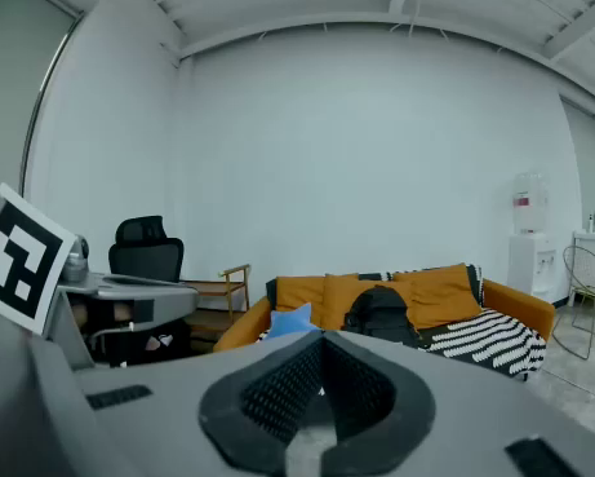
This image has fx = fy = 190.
**Question:** Taking 2000 mm as the threshold, is point column 440, row 150 beyond it from the camera? Reply YES or NO.
**Answer:** NO

**Question:** Which lies at the greater depth: point column 342, row 110 or the back cushions at pixel column 440, row 295?
**Answer:** Point column 342, row 110

**Question:** Depth-wise, how much farther is point column 385, row 206 than point column 172, row 301? Roughly is fine.
**Answer:** ~1035 mm

**Question:** How far away does point column 329, row 312 sit from the point where this was shot? Roughly is fine.
**Answer:** ~955 mm

**Question:** Point column 358, row 65 is how far from the camera? Roughly is fine.
**Answer:** ~1137 mm

**Question:** Point column 251, row 131 is how far from the camera? Roughly is fine.
**Answer:** ~1335 mm

**Question:** Could you work out the distance between point column 172, row 301 and the back cushions at pixel column 440, row 295? Roughly is fine.
**Answer:** ~1260 mm

